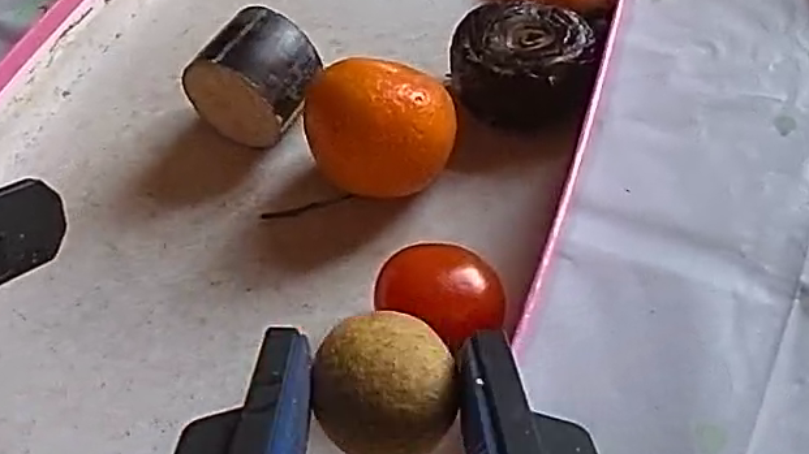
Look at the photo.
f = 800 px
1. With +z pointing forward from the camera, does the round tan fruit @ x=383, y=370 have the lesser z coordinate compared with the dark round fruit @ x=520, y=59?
yes
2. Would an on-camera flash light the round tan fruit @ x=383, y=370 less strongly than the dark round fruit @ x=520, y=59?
no
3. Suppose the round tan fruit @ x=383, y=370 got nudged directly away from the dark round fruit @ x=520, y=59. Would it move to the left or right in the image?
left
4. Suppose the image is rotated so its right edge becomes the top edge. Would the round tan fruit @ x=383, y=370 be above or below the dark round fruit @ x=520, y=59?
below
